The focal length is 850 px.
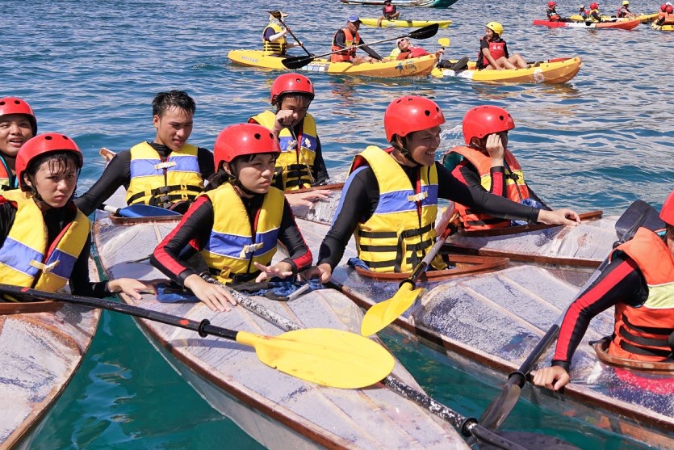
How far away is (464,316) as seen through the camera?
7.15 metres

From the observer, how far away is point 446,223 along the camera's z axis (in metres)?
8.29

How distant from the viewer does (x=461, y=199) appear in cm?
802

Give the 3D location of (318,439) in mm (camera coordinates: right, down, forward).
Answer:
(-87, 1269, 5297)

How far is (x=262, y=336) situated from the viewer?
6.45 metres

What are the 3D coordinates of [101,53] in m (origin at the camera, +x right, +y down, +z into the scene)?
(-9.13, -6.81, 34.46)

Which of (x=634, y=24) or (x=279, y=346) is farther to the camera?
(x=634, y=24)

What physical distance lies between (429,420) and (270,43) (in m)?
23.9

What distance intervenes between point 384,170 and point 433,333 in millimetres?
1445

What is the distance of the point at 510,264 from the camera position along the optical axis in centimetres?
793

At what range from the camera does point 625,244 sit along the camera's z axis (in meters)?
5.46

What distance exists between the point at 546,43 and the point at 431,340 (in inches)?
1362

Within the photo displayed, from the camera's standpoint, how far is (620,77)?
26.0 metres

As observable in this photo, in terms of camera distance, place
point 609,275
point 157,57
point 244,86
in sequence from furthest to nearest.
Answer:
point 157,57 → point 244,86 → point 609,275

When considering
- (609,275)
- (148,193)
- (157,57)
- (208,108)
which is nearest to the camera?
(609,275)

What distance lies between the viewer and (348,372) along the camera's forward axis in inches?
232

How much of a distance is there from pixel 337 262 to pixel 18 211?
8.58 ft

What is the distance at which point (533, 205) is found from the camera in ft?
29.0

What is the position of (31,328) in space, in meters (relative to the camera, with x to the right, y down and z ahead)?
(-2.41, 0.80, 7.36)

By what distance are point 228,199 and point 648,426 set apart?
3.80m

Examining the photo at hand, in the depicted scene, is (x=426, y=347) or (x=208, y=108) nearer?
(x=426, y=347)

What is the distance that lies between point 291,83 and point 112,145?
7183mm

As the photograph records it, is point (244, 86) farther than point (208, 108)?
Yes
